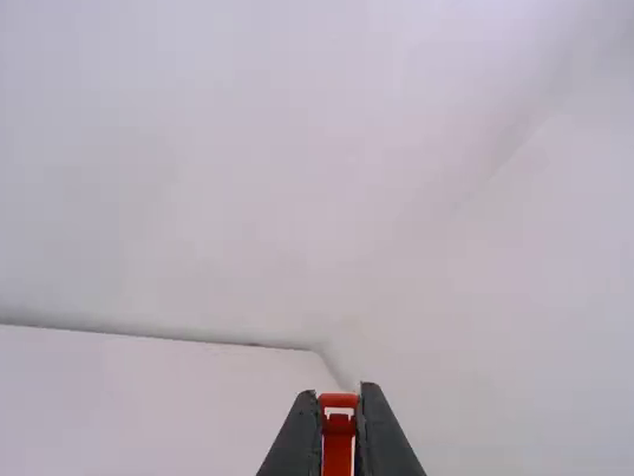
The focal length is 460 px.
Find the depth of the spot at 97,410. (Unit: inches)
It's 21.1 in away.
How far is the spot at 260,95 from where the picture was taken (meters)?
Roughly 0.542 m from the viewpoint.
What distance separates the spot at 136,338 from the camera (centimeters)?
Approximately 67.8 cm.
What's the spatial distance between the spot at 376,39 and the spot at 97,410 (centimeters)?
About 55.7 cm, straight-line.
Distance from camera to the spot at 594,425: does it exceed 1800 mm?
no
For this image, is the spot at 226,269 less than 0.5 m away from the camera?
no
